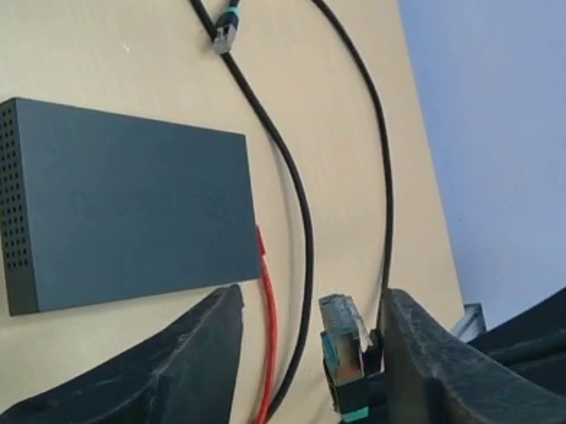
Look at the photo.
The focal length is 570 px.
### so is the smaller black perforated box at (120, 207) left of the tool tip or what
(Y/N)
Y

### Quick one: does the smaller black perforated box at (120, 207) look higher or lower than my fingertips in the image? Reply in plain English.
The smaller black perforated box at (120, 207) is higher in the image.

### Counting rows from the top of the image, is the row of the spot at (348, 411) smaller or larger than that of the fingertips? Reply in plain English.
The row number is larger for the spot at (348, 411).

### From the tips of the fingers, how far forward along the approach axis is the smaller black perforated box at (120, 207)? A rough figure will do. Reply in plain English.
For the fingertips to be even with the smaller black perforated box at (120, 207), the arm must advance 12cm.

